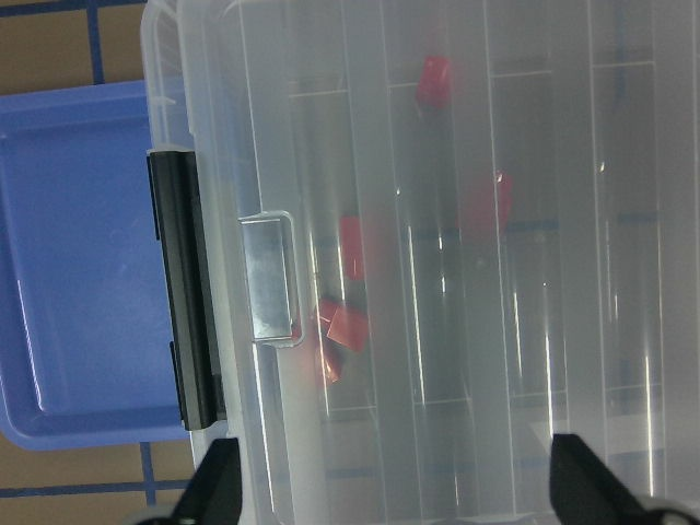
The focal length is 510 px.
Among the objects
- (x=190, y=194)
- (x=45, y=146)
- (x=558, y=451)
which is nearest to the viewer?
(x=558, y=451)

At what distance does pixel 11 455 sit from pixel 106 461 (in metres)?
0.099

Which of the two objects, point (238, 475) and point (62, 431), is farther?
point (62, 431)

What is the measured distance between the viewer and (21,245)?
0.487 m

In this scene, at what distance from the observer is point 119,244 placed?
19.13 inches

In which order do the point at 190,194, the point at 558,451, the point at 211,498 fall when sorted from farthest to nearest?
the point at 190,194
the point at 558,451
the point at 211,498

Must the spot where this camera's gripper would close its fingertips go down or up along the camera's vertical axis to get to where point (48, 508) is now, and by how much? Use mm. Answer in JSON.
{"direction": "down", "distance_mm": 194}

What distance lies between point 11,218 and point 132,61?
19.0 centimetres

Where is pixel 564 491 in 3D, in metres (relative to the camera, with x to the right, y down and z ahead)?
(0.057, 0.061, 0.135)

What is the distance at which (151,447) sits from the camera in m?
0.510

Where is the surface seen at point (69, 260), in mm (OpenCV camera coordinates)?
(-273, -4, 489)

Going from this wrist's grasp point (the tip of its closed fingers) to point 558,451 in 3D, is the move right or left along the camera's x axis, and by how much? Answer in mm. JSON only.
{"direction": "right", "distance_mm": 44}

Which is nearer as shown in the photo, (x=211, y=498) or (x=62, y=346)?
(x=211, y=498)

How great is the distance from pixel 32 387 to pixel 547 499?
47.7 cm

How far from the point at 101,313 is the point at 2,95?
8.82 inches

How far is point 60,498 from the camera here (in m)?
0.519

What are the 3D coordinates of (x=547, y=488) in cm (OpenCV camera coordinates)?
(11.0, 12.6, 28.6)

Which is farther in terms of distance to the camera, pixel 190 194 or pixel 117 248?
pixel 117 248

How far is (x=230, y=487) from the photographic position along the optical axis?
134mm

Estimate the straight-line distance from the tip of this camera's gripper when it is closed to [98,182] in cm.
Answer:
42.9

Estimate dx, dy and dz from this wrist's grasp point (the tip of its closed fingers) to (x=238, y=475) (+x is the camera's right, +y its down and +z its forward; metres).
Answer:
(-0.045, 0.003, -0.016)

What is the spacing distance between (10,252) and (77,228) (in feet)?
0.228

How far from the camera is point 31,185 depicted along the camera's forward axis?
1.578 feet

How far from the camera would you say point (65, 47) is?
0.471 m

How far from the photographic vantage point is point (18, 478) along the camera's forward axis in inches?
20.36

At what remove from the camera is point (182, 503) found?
0.112m
